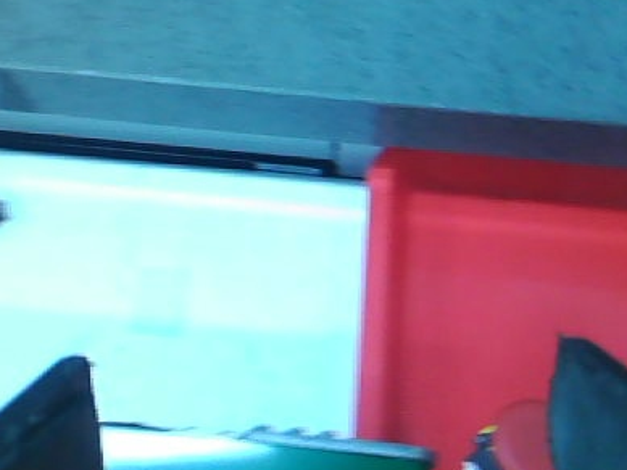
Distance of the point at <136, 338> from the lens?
43.4cm

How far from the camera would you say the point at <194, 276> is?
45.1cm

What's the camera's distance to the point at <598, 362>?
10.4cm

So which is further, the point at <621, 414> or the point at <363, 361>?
the point at <363, 361>

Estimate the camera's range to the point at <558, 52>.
40.1cm

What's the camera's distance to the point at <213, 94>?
40.1cm

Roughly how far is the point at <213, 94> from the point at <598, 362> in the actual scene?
32.1cm

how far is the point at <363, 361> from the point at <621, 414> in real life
30.3cm

